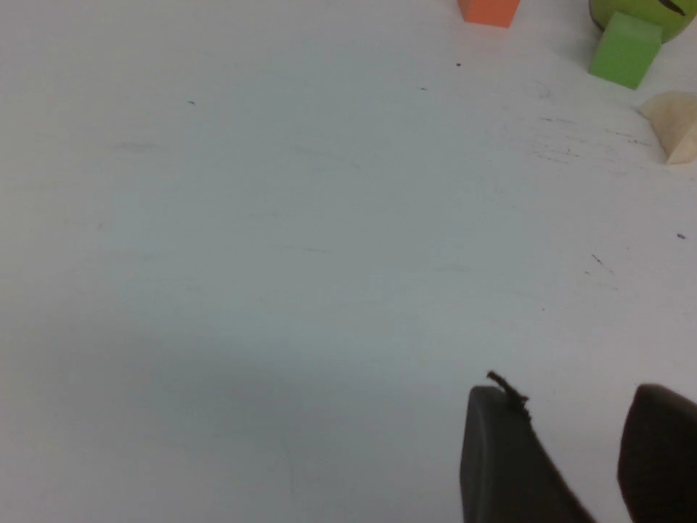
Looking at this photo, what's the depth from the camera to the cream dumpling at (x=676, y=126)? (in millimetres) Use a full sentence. The estimated depth of the cream dumpling at (x=676, y=126) from the camera is 427 mm.
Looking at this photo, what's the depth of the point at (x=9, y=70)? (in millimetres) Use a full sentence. The estimated depth of the point at (x=9, y=70) from the camera is 345 mm.
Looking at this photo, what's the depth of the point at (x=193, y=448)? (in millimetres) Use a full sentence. The estimated depth of the point at (x=193, y=448) from the camera is 214 mm.
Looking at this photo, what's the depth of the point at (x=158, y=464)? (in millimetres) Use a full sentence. The estimated depth of the point at (x=158, y=464) from the camera is 208 mm.
